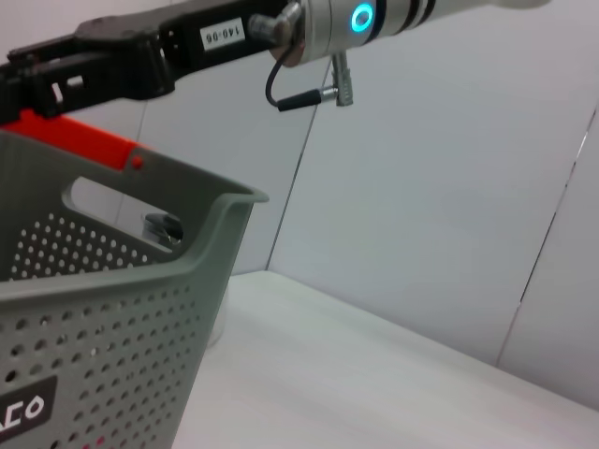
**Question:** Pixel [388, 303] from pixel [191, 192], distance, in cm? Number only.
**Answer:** 57.6

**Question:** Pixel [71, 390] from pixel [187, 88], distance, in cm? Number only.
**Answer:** 46.1

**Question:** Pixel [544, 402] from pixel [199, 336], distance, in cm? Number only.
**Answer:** 58.2

